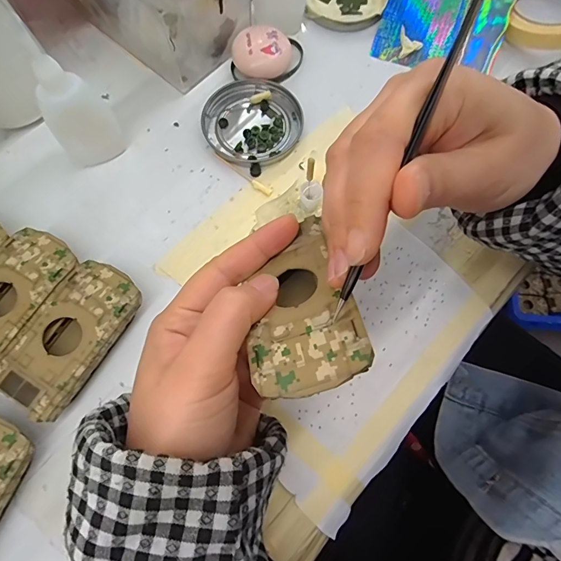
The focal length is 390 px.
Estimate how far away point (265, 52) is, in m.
0.318
